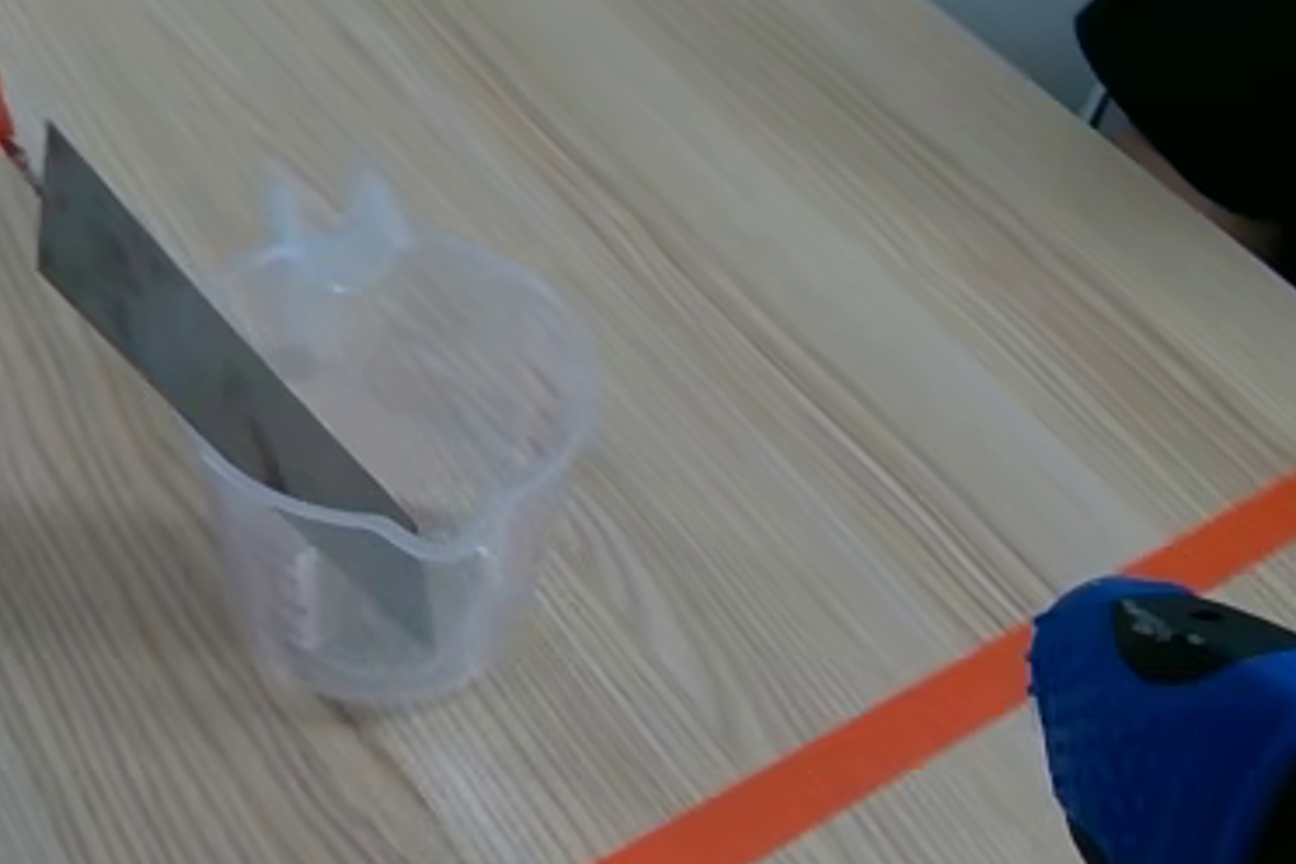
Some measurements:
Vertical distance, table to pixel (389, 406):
2.8 cm
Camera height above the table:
30.2 cm
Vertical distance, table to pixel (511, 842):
0.0 cm
